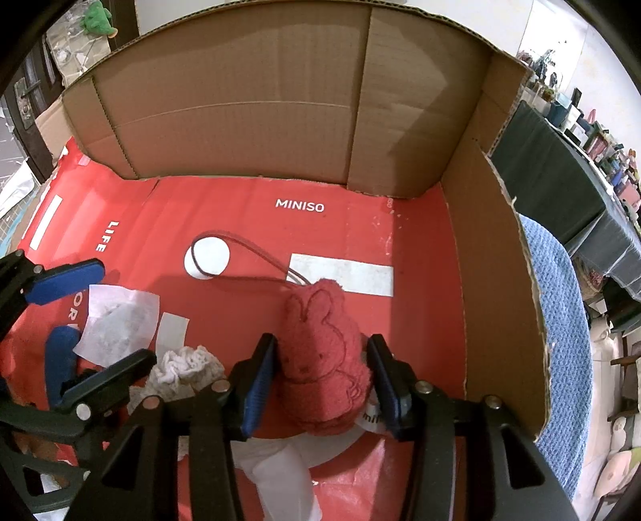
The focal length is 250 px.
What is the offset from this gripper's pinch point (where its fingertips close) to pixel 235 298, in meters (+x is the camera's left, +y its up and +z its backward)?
(0.051, 0.025, -0.009)

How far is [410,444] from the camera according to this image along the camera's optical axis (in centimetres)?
10.0

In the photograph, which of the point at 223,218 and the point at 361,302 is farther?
the point at 223,218

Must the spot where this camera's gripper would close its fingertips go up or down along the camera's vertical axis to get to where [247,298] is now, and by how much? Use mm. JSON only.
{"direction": "up", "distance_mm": 25}

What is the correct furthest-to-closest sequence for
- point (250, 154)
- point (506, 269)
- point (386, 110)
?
1. point (250, 154)
2. point (386, 110)
3. point (506, 269)

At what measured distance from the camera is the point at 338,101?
0.384 feet

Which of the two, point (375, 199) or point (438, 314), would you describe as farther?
point (375, 199)

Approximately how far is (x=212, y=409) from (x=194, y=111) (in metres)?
0.178

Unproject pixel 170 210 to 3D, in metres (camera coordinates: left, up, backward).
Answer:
(0.121, 0.054, -0.165)

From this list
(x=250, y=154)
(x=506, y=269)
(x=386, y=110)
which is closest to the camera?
(x=506, y=269)

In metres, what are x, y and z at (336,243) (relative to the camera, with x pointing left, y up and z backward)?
(-0.010, 0.022, -0.158)

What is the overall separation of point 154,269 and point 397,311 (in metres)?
0.162

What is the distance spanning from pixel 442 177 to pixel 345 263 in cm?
9.5

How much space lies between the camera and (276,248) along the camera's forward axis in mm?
154

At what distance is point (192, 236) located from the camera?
154mm

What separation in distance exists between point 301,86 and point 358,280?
0.123 m

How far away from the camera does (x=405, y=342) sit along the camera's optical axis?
12.8cm

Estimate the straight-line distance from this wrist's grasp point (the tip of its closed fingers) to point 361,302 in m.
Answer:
0.034

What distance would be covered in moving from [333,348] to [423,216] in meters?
0.117

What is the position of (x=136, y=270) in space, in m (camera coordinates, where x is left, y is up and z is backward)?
(0.133, 0.006, -0.140)

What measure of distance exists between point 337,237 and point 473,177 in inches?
3.72

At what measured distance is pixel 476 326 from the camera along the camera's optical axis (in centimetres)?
9.7

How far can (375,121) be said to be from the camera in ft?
0.406

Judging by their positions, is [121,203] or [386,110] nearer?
[386,110]

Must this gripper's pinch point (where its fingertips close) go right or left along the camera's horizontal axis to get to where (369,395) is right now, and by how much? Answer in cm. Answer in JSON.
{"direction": "right", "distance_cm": 1.9}

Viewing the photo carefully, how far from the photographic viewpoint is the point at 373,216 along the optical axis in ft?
0.552

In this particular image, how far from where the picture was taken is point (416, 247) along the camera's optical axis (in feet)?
0.499
